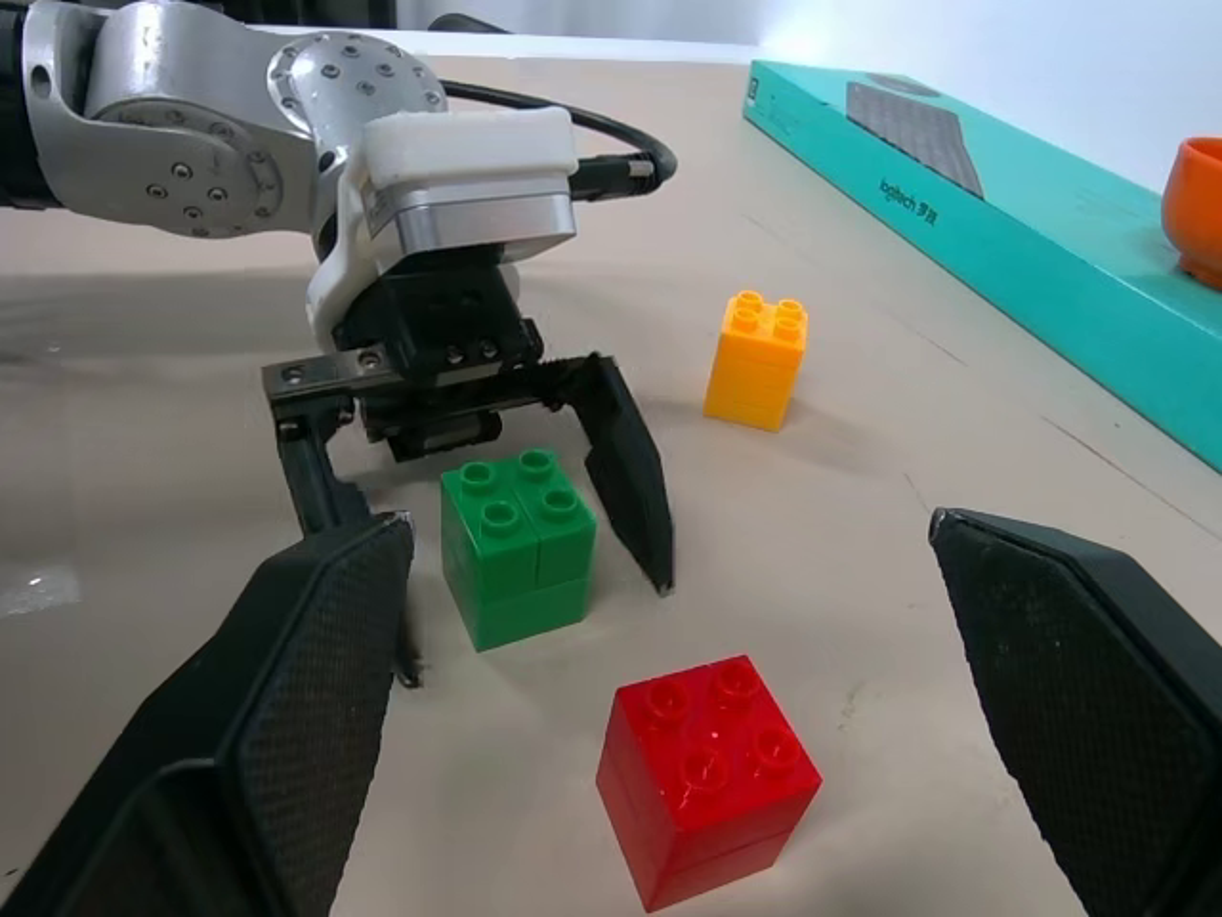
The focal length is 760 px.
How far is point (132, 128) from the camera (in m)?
0.201
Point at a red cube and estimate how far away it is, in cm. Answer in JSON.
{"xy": [711, 782], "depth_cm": 13.6}
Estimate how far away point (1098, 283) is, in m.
0.347
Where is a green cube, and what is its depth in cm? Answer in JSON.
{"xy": [516, 520], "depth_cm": 17.6}
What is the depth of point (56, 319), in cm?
27.2
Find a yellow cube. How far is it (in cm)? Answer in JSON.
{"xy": [760, 348], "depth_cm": 26.4}
